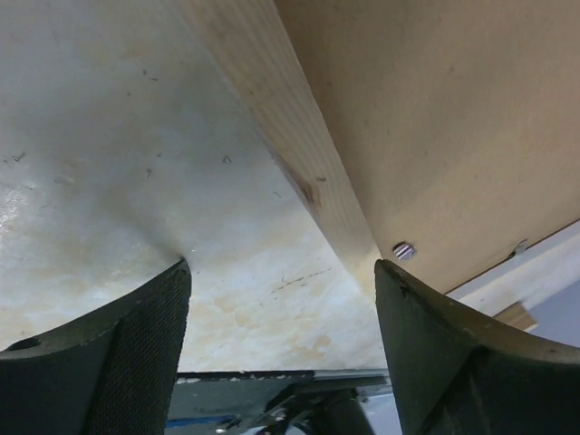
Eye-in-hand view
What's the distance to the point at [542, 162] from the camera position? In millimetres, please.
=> 184 mm
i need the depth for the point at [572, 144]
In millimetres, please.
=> 183 mm
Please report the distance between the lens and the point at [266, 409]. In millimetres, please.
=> 348 mm
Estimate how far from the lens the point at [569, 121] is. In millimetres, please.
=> 166 mm
